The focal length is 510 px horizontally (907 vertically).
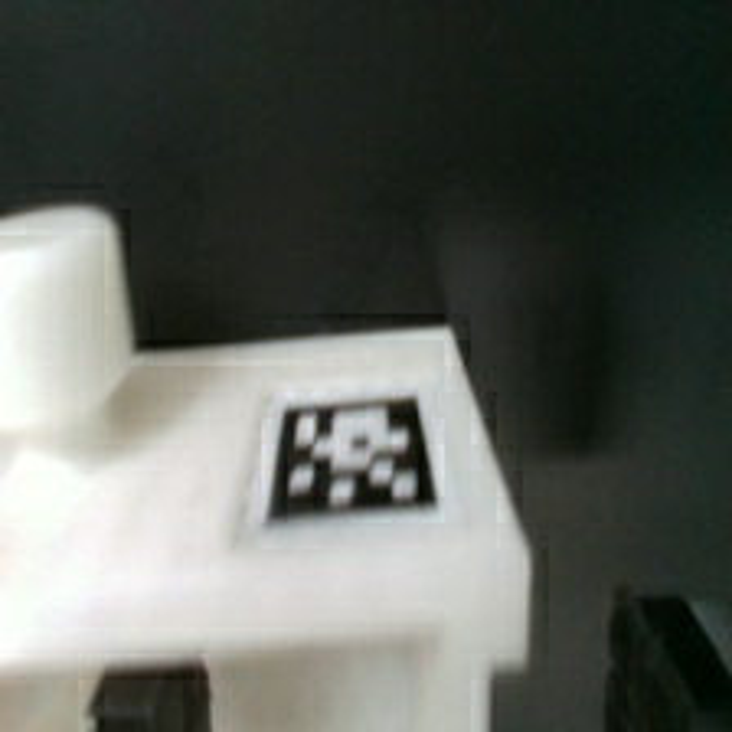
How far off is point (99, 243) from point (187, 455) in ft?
0.059

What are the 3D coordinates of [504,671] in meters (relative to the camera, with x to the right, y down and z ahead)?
(0.029, 0.038, 0.111)

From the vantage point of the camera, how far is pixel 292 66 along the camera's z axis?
0.265ft

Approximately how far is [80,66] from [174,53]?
1.5cm

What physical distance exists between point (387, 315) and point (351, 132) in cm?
1.9

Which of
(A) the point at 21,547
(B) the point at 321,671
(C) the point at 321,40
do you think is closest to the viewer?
(A) the point at 21,547

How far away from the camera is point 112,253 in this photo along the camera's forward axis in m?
0.063

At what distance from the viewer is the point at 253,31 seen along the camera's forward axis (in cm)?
7.9

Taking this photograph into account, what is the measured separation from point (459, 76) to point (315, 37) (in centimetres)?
2.3

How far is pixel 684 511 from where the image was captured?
0.337ft

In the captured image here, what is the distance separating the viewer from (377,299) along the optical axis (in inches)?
3.55

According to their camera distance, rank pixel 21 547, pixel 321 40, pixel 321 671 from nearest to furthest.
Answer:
pixel 21 547, pixel 321 40, pixel 321 671

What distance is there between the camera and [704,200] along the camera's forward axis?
0.088m

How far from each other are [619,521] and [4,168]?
115 millimetres

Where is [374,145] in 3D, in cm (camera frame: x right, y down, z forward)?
(0.0, -2.0, 8.4)

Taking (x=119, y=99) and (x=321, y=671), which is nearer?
(x=119, y=99)

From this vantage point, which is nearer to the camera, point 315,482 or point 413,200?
point 315,482

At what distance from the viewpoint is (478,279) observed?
0.090 meters

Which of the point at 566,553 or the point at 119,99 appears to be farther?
the point at 566,553

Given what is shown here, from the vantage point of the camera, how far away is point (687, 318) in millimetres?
93

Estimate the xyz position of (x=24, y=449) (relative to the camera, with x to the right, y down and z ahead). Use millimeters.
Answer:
(-42, 6, 63)

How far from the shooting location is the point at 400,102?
8.3 cm
